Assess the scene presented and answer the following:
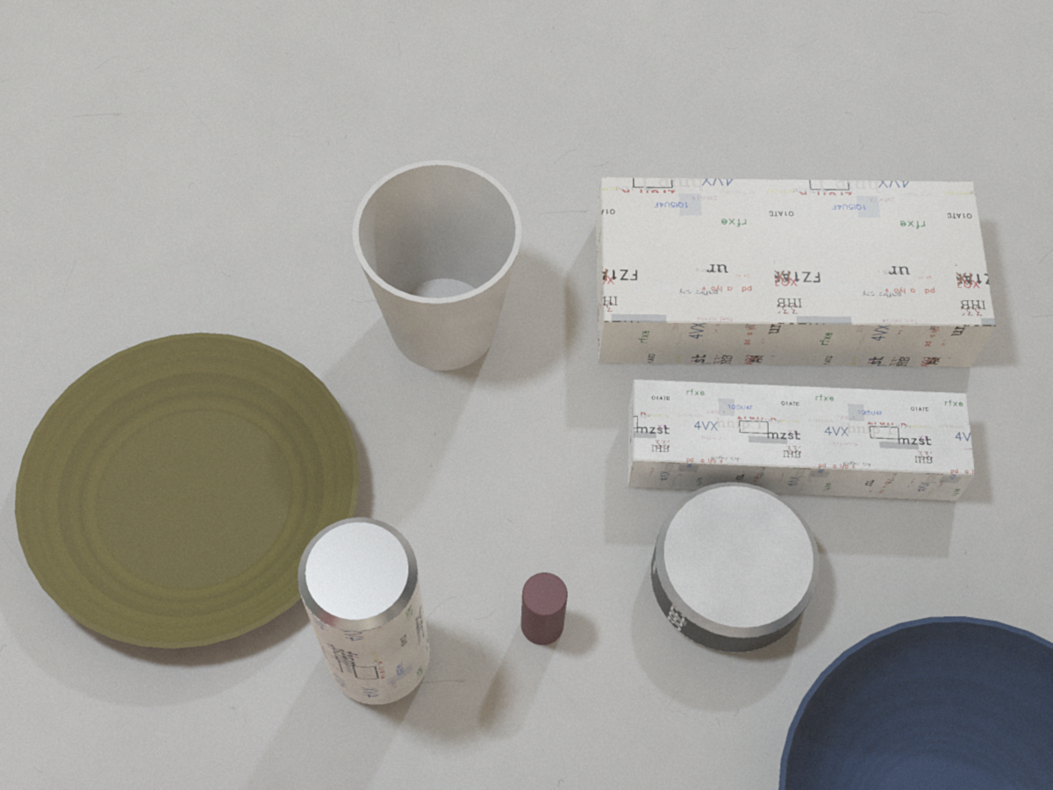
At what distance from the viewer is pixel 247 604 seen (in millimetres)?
771

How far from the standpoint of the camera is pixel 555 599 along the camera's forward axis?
0.738 meters

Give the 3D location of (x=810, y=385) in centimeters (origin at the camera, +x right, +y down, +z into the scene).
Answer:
(16.2, -0.5, 85.0)

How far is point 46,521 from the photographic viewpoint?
0.788 metres

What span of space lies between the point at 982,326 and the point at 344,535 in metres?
0.376

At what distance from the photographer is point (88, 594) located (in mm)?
771

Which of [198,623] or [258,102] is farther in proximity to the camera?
[258,102]

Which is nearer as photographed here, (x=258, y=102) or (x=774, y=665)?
(x=774, y=665)

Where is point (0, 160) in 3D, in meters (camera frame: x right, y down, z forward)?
(-0.321, -0.143, 0.910)

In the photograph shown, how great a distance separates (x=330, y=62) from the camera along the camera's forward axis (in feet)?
3.106

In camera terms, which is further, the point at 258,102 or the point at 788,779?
the point at 258,102

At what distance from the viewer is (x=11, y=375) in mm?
845

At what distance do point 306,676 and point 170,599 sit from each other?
8.3 cm

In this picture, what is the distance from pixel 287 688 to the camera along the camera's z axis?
76.8 cm

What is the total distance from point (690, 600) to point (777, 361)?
0.549 ft

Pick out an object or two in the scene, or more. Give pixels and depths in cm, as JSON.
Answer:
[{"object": "cylinder", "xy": [543, 608], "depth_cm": 73.6}, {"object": "box", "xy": [791, 272], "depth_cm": 82.5}]

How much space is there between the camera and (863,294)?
0.820 metres

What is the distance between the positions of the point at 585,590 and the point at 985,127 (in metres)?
0.398
